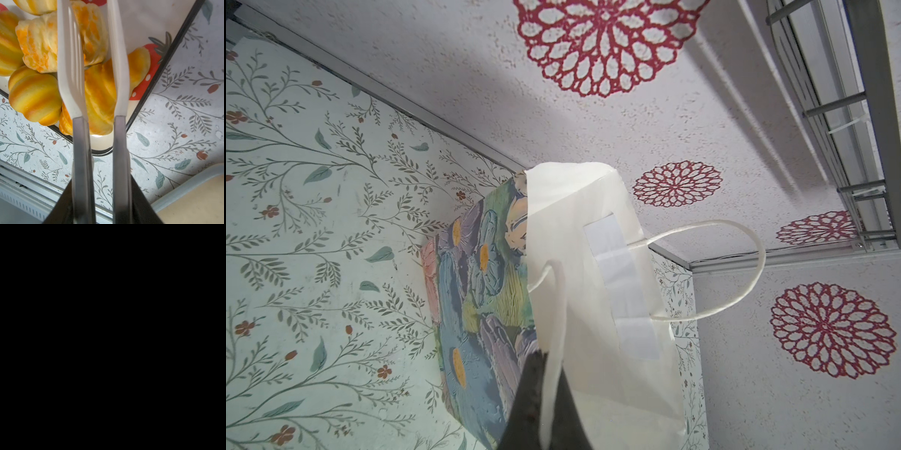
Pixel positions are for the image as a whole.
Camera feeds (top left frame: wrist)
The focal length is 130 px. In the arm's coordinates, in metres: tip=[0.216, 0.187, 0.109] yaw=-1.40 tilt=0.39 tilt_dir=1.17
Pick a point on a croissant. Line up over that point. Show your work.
Croissant: pixel (100, 100)
Spot straight below the gripper: (125, 129)
Gap right in the image ≈ -0.021 m
Gap up in the image ≈ 0.047 m
Image right, in the arm's axes = (cos(yaw), sin(yaw)) = (cos(-1.40), sin(-1.40)) = (0.170, -0.985)
Image up, in the arm's axes = (-sin(yaw), cos(yaw)) = (0.985, 0.170)
Move = gap right × image right + gap up × image up = -0.021 × (0.170, -0.985) + 0.047 × (0.985, 0.170) = (0.043, 0.029) m
New position = tip + move = (0.216, 0.187) + (0.043, 0.029) = (0.259, 0.216) m
Distance to move = √(0.043² + 0.029²) = 0.052 m
Already lined up (within 0.02 m)? 0.052 ≥ 0.02, so no
